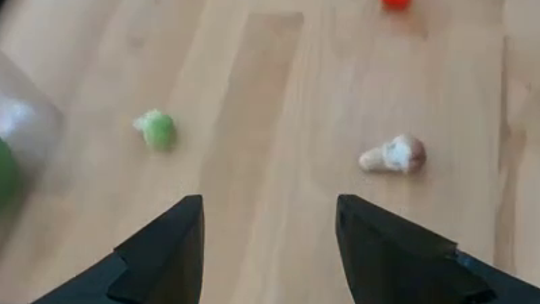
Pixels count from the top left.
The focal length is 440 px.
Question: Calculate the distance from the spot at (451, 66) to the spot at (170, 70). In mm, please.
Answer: 215

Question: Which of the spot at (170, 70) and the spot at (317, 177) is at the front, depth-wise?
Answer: spot at (317, 177)

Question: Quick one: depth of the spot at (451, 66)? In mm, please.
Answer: 307

